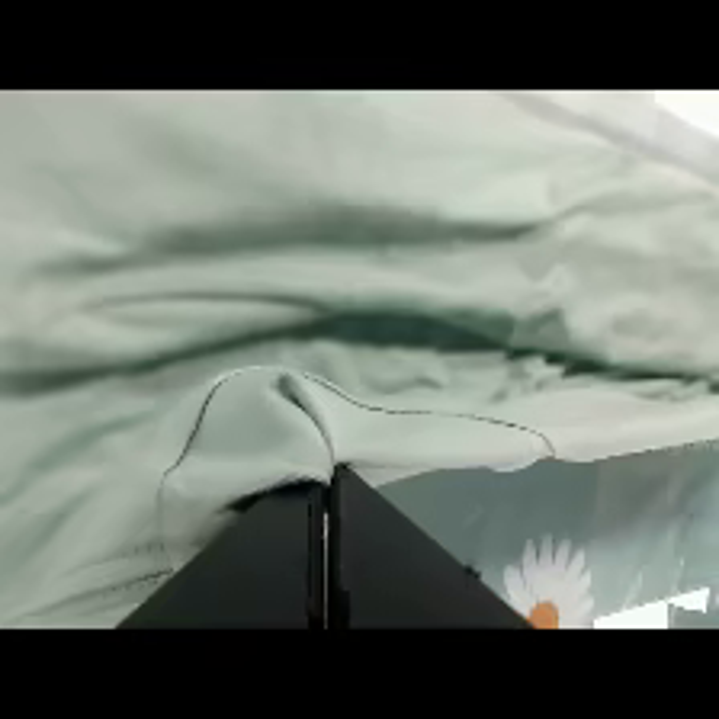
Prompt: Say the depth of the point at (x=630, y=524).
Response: ~0.521 m.

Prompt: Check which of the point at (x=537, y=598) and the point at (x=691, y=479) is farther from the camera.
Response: The point at (x=691, y=479).

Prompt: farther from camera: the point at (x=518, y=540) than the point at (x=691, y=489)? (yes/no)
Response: No.

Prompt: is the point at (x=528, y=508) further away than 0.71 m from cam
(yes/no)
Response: No.

